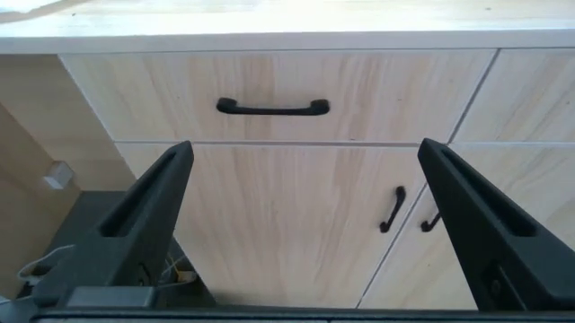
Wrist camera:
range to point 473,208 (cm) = 8.6
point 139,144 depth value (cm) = 41.9
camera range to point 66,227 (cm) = 114.6
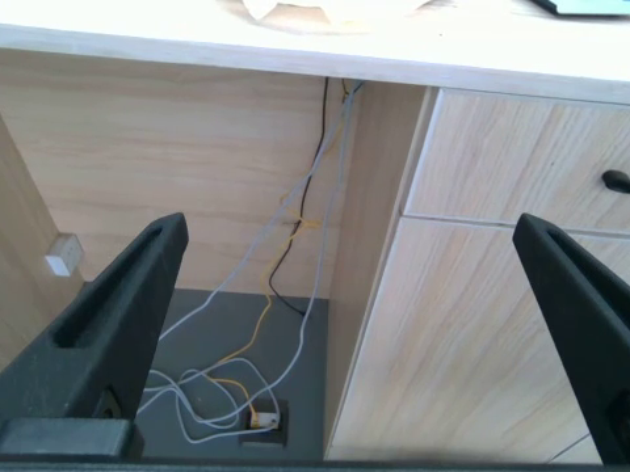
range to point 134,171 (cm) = 96.1
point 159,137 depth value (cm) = 89.2
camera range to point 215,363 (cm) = 109.7
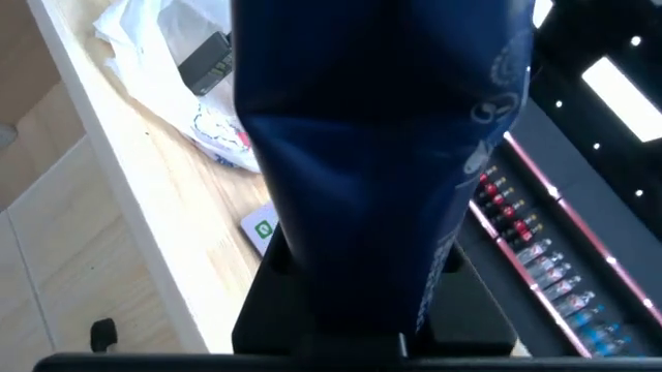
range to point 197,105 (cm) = 43.3
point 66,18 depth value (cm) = 38.0
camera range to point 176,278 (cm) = 27.8
